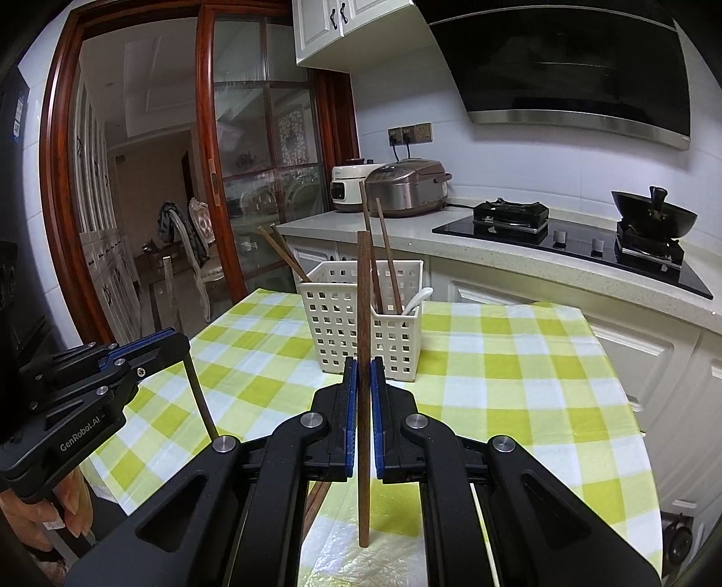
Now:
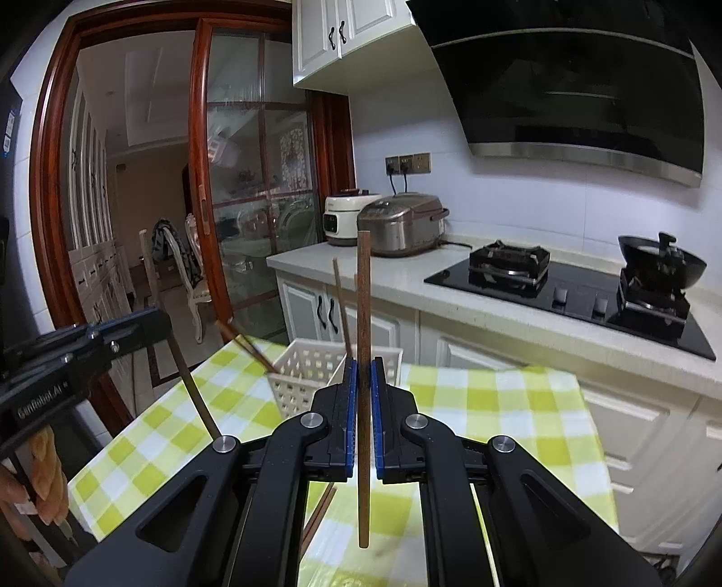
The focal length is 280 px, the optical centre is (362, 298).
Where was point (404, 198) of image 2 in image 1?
[408, 163]
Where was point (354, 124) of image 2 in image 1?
[356, 100]
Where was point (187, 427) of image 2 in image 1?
[210, 367]
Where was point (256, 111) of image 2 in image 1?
[260, 91]
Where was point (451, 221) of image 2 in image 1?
[454, 185]
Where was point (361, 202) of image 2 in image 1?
[367, 170]
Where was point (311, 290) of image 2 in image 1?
[322, 251]
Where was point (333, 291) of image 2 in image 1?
[345, 248]
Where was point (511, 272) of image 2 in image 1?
[513, 224]
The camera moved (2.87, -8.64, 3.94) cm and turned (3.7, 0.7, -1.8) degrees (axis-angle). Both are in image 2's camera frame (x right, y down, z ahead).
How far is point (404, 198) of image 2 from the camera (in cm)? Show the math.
Match in image 1: (408, 163)
Lens distortion: too large to triangulate
Depth by eye ~ 95.2 cm
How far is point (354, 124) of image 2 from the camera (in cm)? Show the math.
Match in image 1: (356, 100)
Lens distortion: too large to triangulate
Depth by eye ~ 132.8 cm
